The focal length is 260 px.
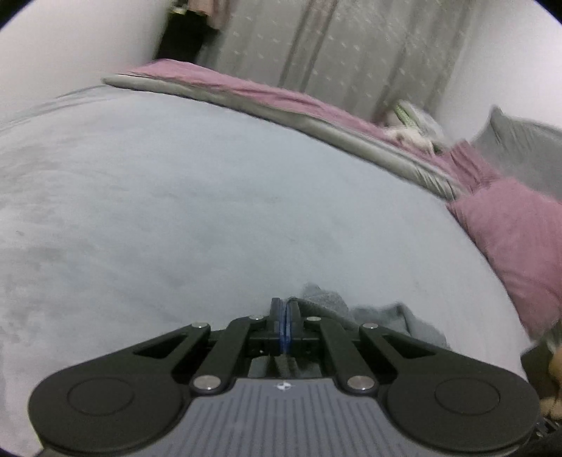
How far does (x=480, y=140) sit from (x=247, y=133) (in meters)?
1.478

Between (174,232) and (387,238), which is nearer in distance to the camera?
(174,232)

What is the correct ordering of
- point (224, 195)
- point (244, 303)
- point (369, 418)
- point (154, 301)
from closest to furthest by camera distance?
1. point (369, 418)
2. point (154, 301)
3. point (244, 303)
4. point (224, 195)

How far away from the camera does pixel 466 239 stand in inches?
28.45

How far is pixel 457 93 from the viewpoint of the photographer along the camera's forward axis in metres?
1.720

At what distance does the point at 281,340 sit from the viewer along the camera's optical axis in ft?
0.326

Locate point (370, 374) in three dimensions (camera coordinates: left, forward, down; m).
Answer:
(-0.024, 0.063, 0.036)

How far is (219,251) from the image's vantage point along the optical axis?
34.1 centimetres

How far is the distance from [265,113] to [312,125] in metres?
0.191

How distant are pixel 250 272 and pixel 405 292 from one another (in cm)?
26.3

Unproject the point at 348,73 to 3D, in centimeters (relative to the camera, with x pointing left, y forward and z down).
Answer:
(-57.2, 191.0, -150.5)

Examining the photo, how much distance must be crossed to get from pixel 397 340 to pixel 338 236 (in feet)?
1.287

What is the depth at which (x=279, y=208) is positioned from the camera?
472 mm

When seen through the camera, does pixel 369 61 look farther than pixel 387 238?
Yes

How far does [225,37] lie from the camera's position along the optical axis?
177.4 cm

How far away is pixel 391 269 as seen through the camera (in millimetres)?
441

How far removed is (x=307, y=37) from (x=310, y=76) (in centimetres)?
38.6

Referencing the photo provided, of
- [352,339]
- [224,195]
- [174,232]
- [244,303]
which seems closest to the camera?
[352,339]

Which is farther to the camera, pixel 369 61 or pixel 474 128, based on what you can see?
pixel 369 61

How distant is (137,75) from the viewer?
89.1cm

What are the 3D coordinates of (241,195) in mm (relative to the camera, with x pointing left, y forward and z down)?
(77, 468, -89)

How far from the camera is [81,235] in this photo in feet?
0.883

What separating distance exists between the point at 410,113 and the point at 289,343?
2.239 m
